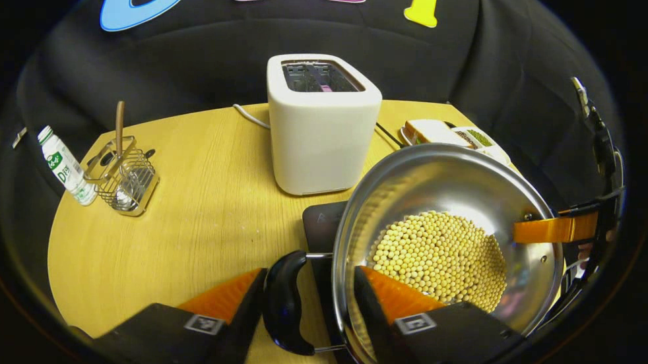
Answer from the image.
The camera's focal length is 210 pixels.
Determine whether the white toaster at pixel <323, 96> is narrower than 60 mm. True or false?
false
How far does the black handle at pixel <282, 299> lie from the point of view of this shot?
10.0 cm
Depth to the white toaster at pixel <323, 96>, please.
18.9 cm
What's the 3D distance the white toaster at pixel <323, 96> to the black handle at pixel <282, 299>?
18.8 cm
